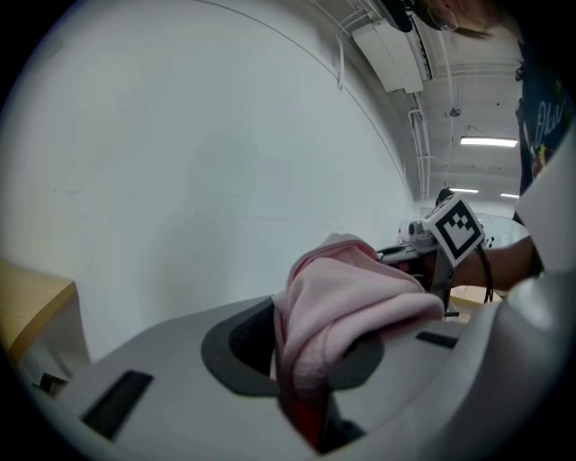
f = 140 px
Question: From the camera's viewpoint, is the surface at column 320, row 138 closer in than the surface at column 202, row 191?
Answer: No.

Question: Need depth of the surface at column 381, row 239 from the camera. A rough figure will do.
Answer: About 147 cm.

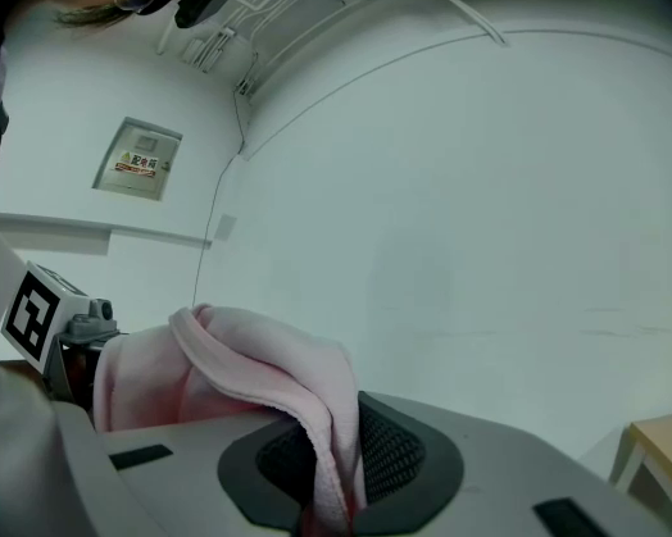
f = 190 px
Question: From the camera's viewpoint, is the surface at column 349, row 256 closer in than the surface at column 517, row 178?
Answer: No.

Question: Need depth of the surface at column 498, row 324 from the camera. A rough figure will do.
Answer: About 34 cm.

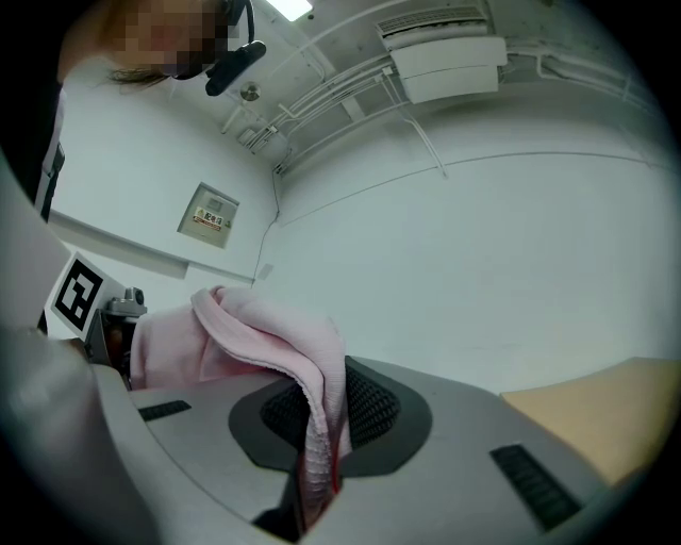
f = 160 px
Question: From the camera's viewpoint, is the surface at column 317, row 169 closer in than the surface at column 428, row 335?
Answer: No.

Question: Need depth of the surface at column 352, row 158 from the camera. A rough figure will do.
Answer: About 140 cm.

